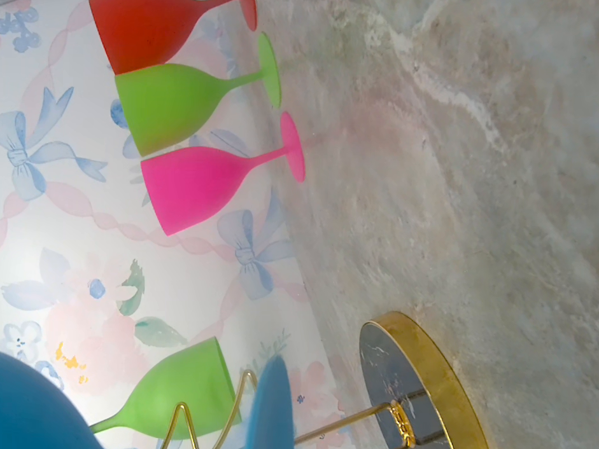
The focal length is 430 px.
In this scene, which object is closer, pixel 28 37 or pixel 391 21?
pixel 391 21

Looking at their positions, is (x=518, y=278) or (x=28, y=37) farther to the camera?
(x=28, y=37)

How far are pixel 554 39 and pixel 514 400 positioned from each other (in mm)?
151

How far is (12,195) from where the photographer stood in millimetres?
662

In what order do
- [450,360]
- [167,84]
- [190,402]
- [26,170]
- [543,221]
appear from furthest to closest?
[26,170]
[167,84]
[190,402]
[450,360]
[543,221]

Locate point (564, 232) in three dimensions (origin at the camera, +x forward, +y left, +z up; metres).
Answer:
(0.166, -0.091, -0.004)

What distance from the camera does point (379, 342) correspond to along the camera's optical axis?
0.329m

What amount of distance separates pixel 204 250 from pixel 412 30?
1.751 feet

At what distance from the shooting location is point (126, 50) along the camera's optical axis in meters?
0.458

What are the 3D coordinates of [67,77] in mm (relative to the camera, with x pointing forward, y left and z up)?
(701, 391, 228)

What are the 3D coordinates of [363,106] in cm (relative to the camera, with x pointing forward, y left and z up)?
(29.8, -3.8, 6.9)

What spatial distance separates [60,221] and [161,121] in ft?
1.127

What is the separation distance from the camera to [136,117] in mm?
441

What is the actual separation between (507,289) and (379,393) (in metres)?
0.196

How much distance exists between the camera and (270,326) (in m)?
0.697

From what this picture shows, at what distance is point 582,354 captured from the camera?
17.1cm

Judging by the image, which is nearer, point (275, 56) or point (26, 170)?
point (275, 56)

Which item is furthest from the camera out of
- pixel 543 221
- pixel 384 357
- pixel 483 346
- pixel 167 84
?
pixel 167 84

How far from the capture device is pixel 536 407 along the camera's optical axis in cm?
20.5

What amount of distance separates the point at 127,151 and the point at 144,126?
28.2cm

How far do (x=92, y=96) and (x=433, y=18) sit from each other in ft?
2.130

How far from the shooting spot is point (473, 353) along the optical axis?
0.805 feet

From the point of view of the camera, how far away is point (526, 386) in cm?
20.7
